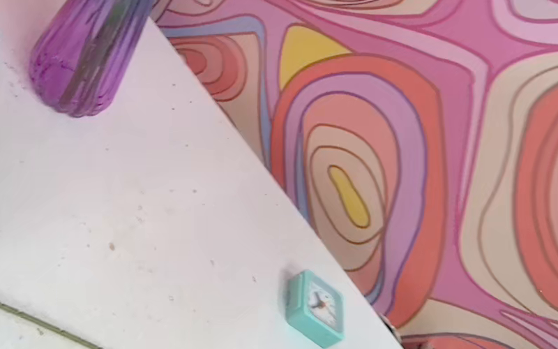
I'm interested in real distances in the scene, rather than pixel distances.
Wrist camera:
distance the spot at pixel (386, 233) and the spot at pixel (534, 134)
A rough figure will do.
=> My estimate is 21 cm.
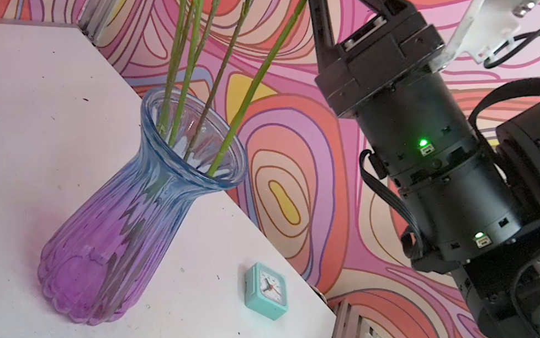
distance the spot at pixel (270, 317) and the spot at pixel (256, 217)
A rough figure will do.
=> My estimate is 24 cm.
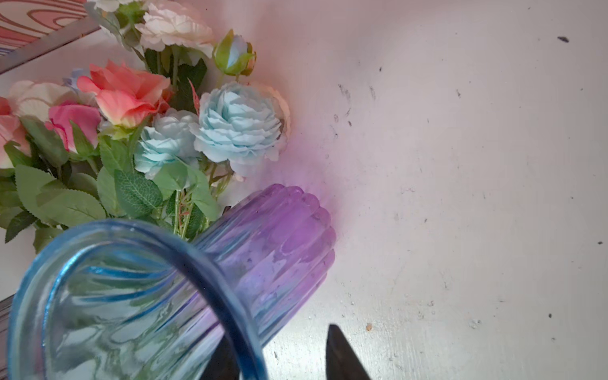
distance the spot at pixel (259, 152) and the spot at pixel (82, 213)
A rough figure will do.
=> My estimate is 23 cm.
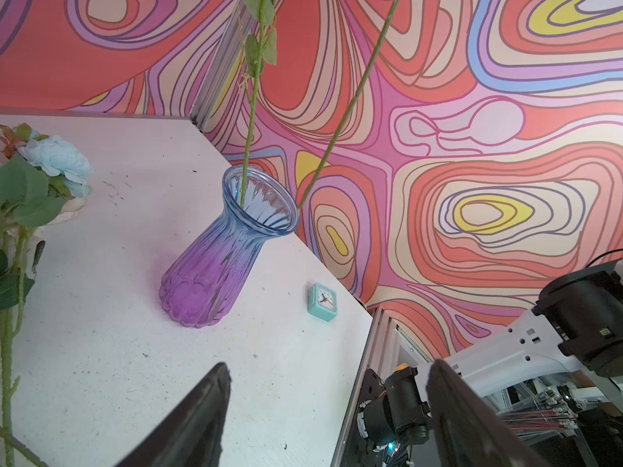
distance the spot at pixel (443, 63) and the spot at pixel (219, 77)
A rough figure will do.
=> My estimate is 55 cm.
